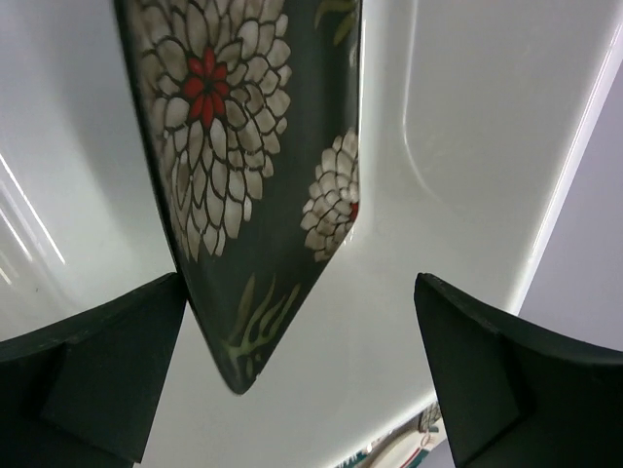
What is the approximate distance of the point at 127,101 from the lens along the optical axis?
0.194 m

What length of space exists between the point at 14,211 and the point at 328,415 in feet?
0.676

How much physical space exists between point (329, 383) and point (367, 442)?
0.041 metres

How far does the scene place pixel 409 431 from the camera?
2.220ft

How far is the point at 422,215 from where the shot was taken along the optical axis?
0.270 meters

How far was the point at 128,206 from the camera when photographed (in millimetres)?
221

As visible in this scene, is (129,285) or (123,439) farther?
(129,285)

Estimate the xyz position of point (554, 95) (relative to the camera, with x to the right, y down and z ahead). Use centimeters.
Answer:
(11.3, -6.8, 17.6)

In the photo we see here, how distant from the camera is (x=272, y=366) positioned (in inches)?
10.27

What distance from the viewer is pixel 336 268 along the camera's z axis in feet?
1.082

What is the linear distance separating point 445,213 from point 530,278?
0.065m

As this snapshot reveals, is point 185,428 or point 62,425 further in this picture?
point 185,428

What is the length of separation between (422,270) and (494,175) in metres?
0.094

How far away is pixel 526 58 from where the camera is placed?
179 millimetres

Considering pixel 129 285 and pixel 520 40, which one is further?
pixel 129 285

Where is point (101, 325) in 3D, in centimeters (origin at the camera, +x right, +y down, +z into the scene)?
(-5.2, 2.1, 9.2)

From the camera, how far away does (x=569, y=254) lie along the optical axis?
20.30 inches

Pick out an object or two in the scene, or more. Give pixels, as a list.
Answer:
- plate (253, 175)
